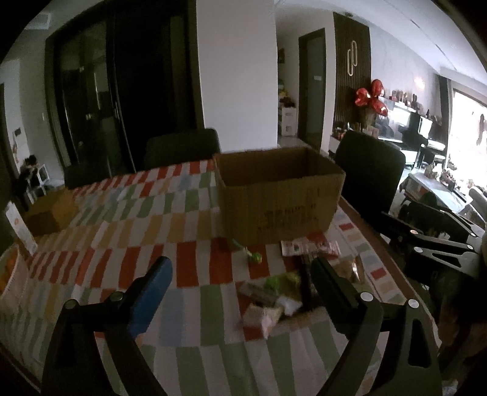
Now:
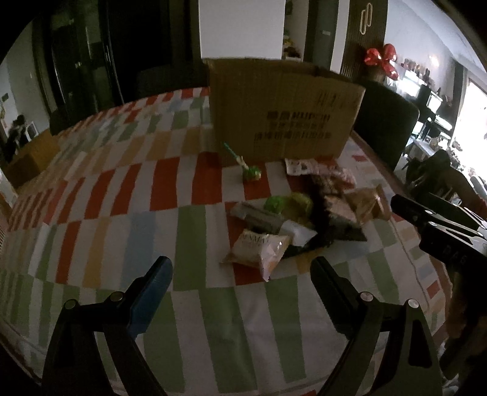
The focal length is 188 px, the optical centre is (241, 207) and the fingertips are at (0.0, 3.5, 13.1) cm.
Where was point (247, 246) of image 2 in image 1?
[252, 316]
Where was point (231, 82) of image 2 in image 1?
[236, 196]
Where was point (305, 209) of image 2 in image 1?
[295, 285]
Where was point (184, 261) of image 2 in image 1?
[207, 326]
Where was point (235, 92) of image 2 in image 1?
[239, 202]
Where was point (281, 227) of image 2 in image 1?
[276, 301]
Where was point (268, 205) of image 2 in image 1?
[267, 285]
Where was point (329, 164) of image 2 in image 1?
[318, 240]
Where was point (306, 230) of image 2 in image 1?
[294, 302]
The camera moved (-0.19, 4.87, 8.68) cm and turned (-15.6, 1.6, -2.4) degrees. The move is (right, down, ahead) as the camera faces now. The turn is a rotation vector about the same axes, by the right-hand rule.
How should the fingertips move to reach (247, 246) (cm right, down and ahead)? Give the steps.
In image 1: (252, 316)
Lens distortion: too large to triangulate
Depth ≈ 17.7 cm
Right of the camera = (x − centre x) × depth ÷ focal length = (247 − 241) × 17.7 ÷ 188 = 0.6 cm
Down from the camera = (y − centre y) × depth ÷ focal length = (246 − 207) × 17.7 ÷ 188 = 3.7 cm
Offset = (right, down, depth) − fingertips = (0.6, 3.7, 17.7) − (0.0, 3.5, 13.1) = (0.6, 0.2, 4.6) cm
Between the fingers? no
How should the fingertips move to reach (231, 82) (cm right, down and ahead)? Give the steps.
In image 1: (236, 196)
Lens distortion: too large to triangulate
Depth ≈ 18.2 cm
Right of the camera ≈ -1.1 cm
Down from the camera ≈ -14.5 cm
Offset = (right, down, depth) − fingertips = (-1.1, -14.5, 18.2) − (0.0, 3.5, 13.1) = (-1.1, -18.0, 5.1) cm
Between the fingers? no
